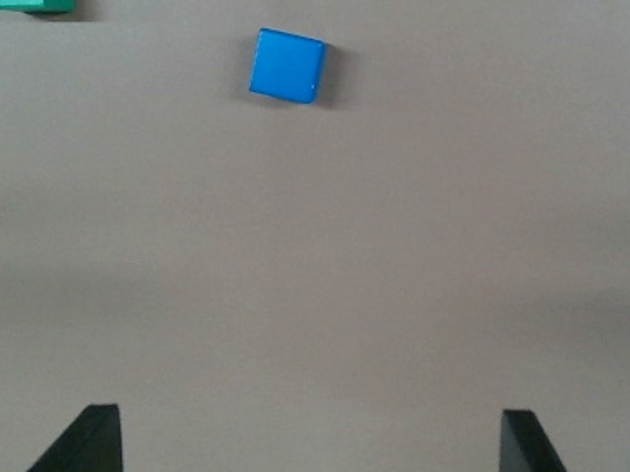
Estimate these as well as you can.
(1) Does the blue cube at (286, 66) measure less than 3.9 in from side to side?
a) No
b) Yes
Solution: b) Yes
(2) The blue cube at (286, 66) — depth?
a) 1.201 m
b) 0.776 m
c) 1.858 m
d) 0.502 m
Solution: d) 0.502 m
